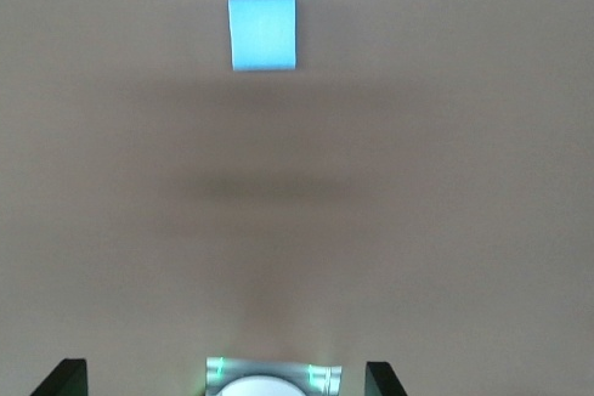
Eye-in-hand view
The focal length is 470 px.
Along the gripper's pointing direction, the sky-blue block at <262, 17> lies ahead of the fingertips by 309 millimetres.
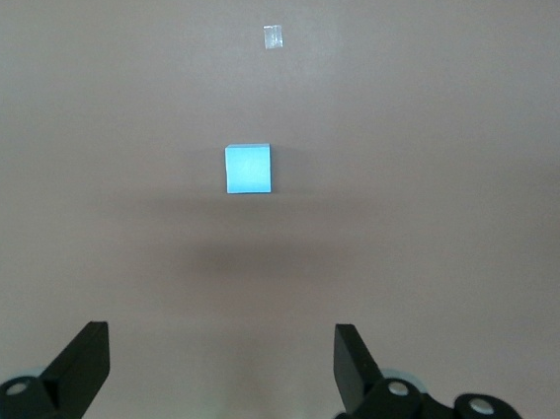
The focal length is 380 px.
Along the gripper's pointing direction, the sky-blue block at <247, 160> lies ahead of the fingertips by 388 millimetres.
